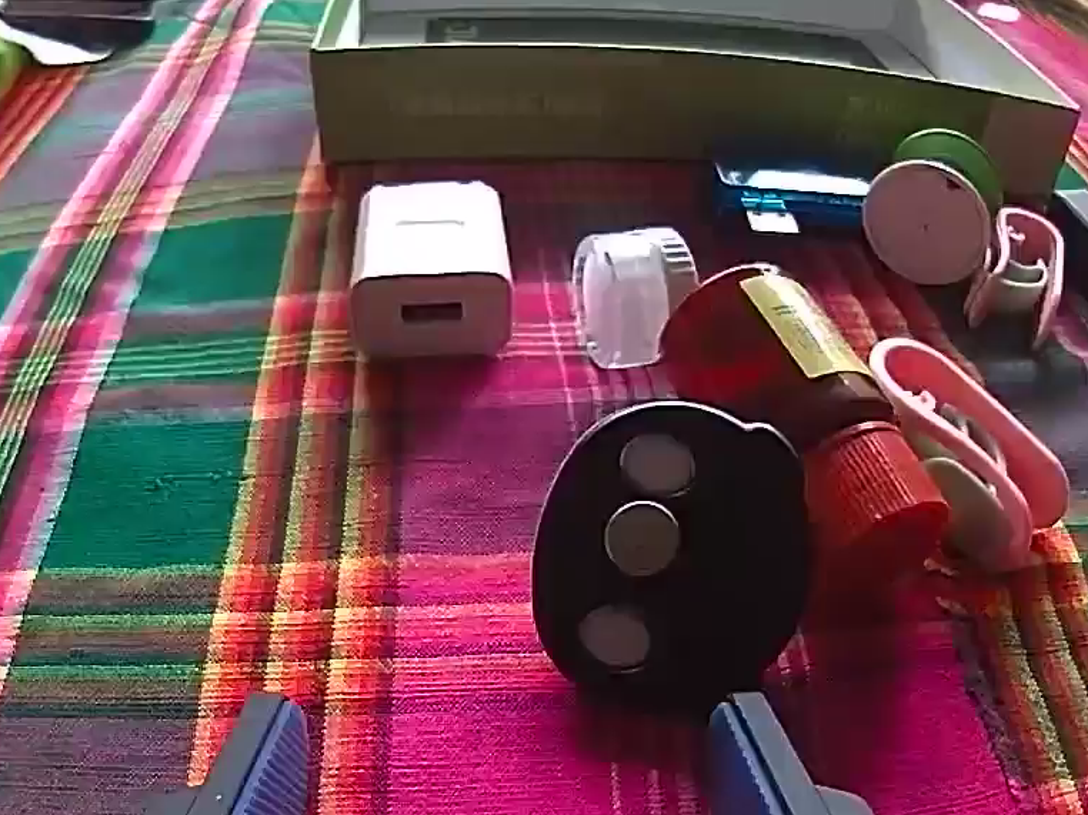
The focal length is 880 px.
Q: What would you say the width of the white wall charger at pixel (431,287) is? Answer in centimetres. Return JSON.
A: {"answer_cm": 3.1}
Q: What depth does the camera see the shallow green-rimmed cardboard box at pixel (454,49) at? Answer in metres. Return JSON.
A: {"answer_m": 0.212}
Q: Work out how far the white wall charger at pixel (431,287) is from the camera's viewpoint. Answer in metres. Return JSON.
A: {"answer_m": 0.169}
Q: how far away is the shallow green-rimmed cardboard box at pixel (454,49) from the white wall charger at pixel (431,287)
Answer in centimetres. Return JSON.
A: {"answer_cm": 8.8}
